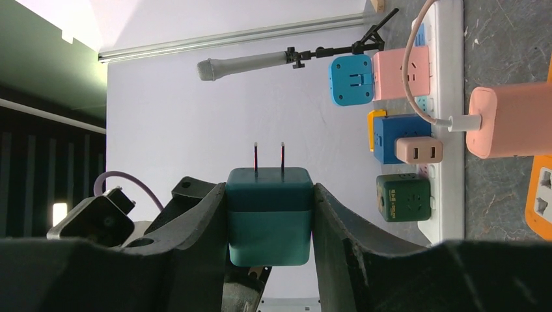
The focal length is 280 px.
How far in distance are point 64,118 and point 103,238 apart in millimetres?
3642

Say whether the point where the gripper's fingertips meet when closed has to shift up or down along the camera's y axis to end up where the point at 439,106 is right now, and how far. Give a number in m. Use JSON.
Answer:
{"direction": "up", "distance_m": 0.076}

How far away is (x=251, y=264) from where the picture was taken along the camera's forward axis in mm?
137

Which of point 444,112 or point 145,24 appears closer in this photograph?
point 444,112

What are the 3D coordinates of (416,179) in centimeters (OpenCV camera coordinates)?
(19.1, 3.0, 37.8)

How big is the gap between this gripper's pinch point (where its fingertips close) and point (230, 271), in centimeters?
9.0

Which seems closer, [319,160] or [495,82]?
[495,82]

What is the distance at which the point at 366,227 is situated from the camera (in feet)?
0.290

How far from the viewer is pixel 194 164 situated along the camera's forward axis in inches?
37.48

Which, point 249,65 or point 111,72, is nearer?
point 249,65

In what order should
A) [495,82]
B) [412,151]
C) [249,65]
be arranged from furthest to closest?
[249,65] → [412,151] → [495,82]

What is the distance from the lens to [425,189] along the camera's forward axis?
1.200 feet

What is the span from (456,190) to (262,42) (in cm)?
79.8

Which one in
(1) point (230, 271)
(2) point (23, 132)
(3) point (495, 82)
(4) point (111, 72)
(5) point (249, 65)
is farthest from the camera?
(2) point (23, 132)

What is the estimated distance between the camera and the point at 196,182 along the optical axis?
0.243m

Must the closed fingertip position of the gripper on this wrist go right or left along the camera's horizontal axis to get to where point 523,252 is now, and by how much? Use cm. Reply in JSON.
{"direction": "right", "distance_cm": 3.2}

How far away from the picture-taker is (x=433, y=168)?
349mm

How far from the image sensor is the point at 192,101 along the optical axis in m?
0.970

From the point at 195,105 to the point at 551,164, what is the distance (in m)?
0.927

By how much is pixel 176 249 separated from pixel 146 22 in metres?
0.989

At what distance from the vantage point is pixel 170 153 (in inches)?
38.02

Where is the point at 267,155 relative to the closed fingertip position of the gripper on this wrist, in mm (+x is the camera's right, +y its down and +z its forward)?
(-23, -21, 770)

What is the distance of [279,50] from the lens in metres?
0.944

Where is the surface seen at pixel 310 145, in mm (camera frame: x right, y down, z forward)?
(116, -35, 901)

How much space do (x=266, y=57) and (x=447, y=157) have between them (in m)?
0.454

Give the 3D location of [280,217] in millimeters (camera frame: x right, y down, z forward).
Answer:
(3, 27, 128)

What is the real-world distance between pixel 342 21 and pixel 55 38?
2.480 meters
